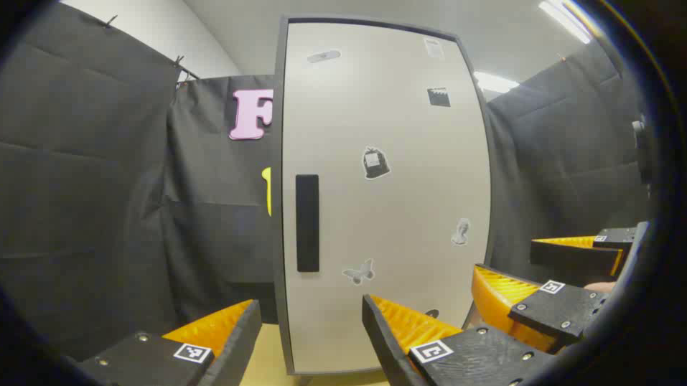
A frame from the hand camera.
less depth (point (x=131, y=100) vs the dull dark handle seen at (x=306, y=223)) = dull dark handle seen at (x=306, y=223)
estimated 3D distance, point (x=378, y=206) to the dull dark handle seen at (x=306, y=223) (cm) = 14
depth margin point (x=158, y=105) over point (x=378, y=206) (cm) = 42
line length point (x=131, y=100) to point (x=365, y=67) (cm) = 108
